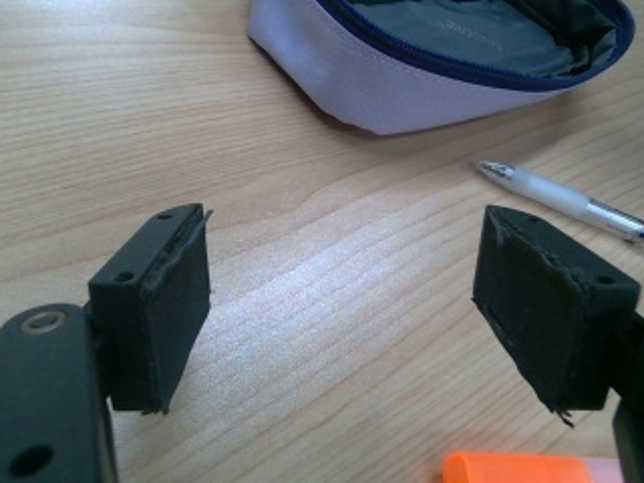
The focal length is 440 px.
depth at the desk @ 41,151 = 0.142 m
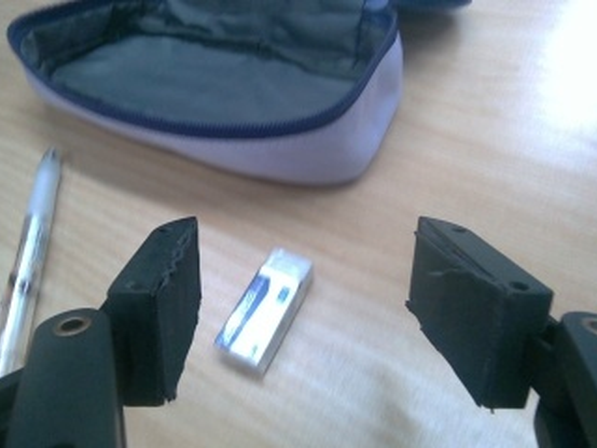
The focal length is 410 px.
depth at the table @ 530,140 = 0.201 m
